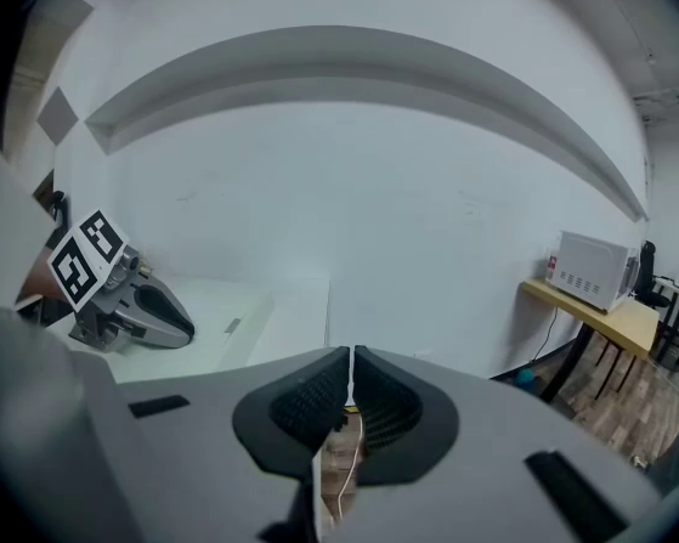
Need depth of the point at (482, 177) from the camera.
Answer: 50.4 centimetres
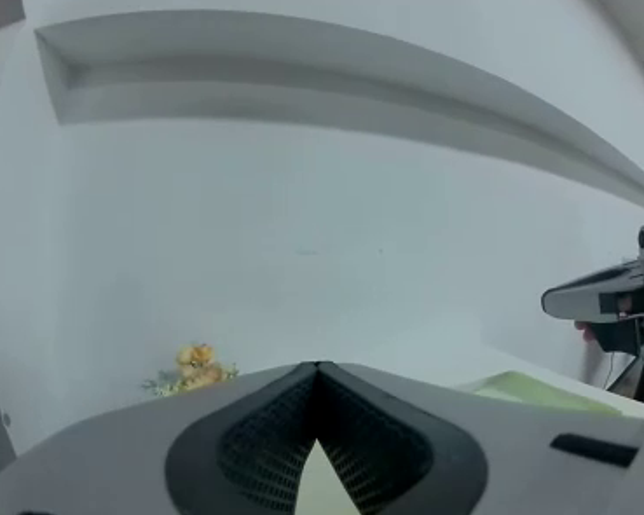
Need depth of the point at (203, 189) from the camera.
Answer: 49.4 centimetres
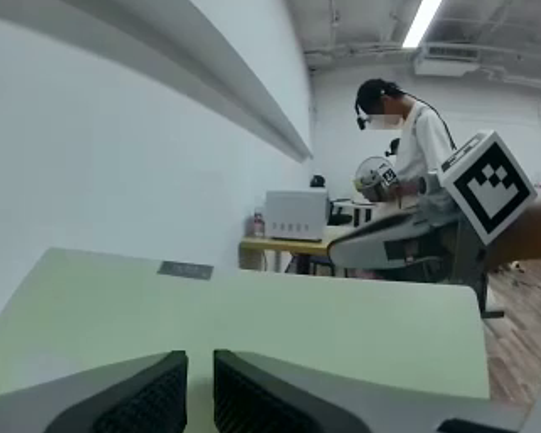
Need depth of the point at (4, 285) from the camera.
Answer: 25.1 centimetres
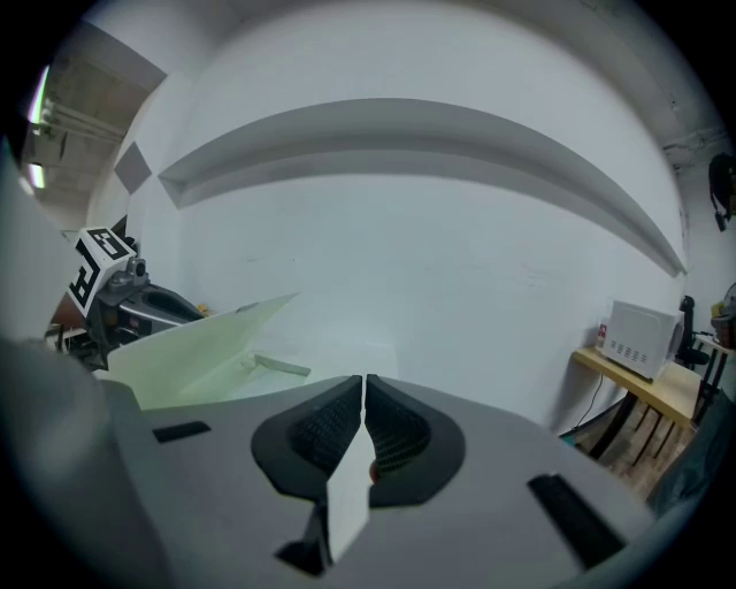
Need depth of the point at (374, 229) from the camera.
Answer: 52.2 centimetres
